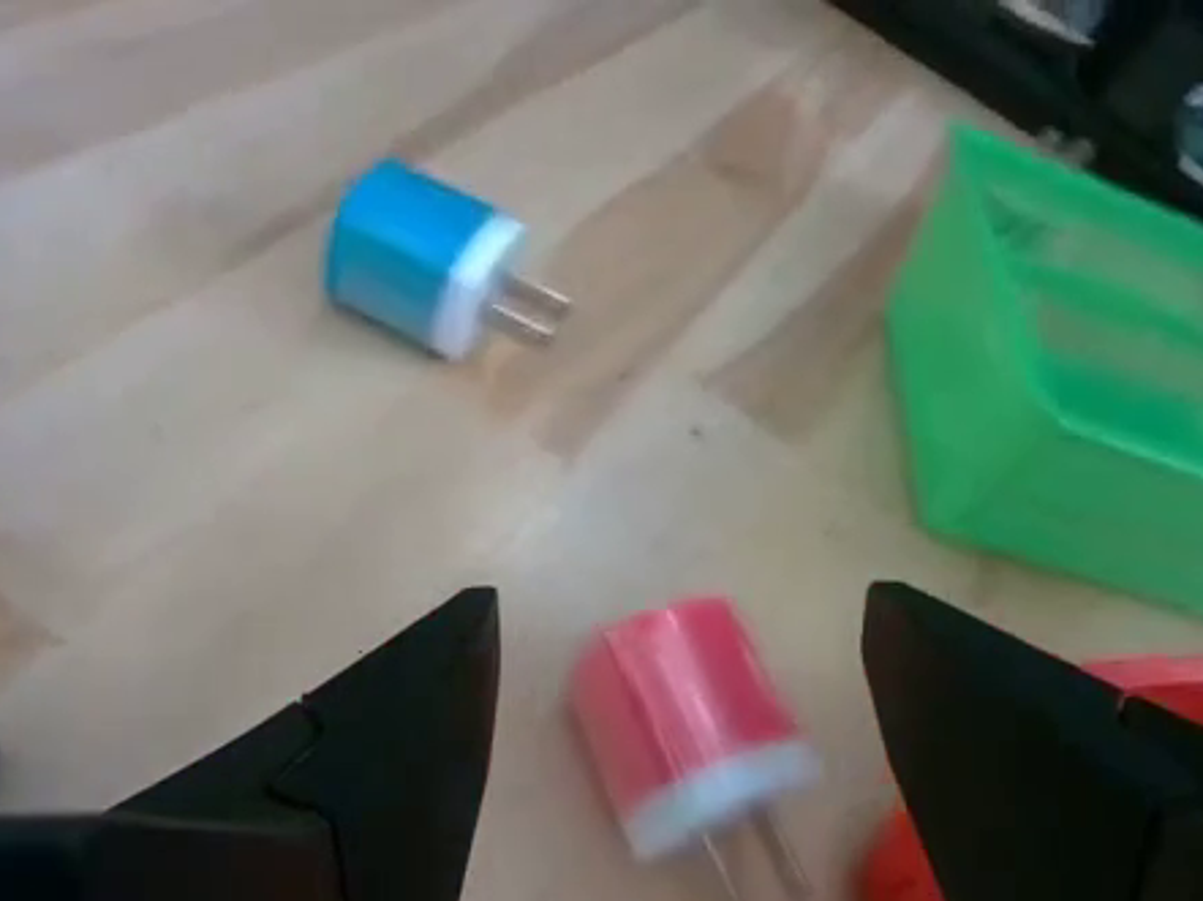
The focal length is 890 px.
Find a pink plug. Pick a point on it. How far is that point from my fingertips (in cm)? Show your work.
Where the fingertips would meet: at (710, 640), depth ≈ 10.9 cm
Pink plug: at (698, 747), depth ≈ 13.9 cm
Ahead = object depth - fingertip depth = 13.9 - 10.9 = 3.0 cm
Right of the fingertips ≈ 0.1 cm
Down from the fingertips ≈ 2.2 cm
Straight-line distance = √(ahead² + right² + down²) = √(3.0² + 0.1² + 2.2²) = 3.7 cm
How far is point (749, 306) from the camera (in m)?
0.26
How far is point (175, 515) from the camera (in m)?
0.16
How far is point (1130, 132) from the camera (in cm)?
39.3
